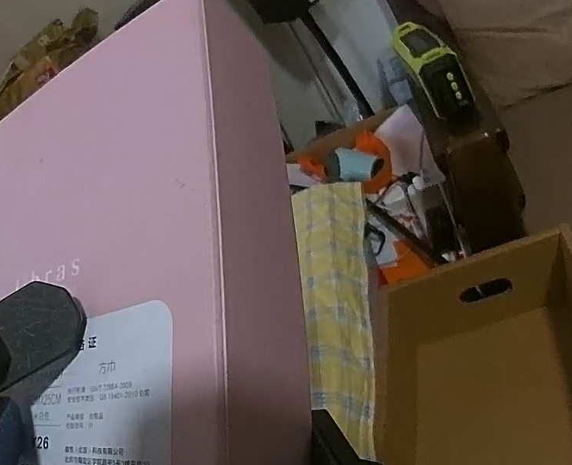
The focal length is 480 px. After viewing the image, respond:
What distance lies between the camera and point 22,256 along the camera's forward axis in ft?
0.41

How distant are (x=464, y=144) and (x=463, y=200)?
0.08m

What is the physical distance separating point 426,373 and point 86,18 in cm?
104.6

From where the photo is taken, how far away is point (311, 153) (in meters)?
1.01

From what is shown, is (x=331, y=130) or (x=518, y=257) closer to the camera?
(x=518, y=257)

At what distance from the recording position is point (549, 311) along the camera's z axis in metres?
0.53

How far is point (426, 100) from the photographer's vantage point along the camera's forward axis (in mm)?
619

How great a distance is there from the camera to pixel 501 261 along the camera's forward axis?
0.52m

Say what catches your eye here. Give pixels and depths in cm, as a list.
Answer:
- white barcode label [93,449]: 9.0 cm
- open brown carton [518,388]: 48.1 cm

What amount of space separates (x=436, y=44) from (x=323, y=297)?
1.224 ft

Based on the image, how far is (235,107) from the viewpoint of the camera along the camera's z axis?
12.3 centimetres

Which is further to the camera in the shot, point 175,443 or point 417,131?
point 417,131

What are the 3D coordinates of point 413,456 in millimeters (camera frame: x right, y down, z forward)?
(157, 243, 487)

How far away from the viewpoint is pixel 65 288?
102 mm

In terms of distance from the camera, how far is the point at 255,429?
88 millimetres

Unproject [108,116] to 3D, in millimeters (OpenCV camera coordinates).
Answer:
(-49, -34, 128)

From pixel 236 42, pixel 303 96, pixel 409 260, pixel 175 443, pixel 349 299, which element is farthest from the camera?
pixel 303 96

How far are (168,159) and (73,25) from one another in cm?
108.4
